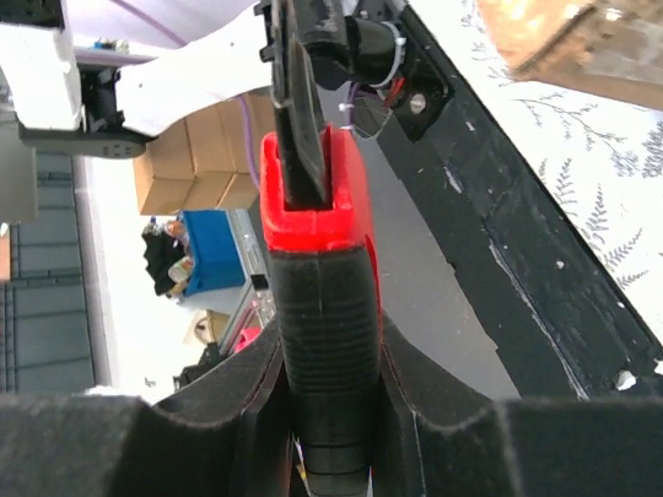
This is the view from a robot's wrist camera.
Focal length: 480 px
Quick one: the point at (174, 306) or the point at (510, 273), which is farther out from the camera? -> The point at (174, 306)
Which has the lower depth value, the point at (335, 327) or the point at (502, 309)? -> The point at (335, 327)
Compute the depth of the point at (333, 439) in camera coordinates. Give it in cm. -> About 9.8 cm
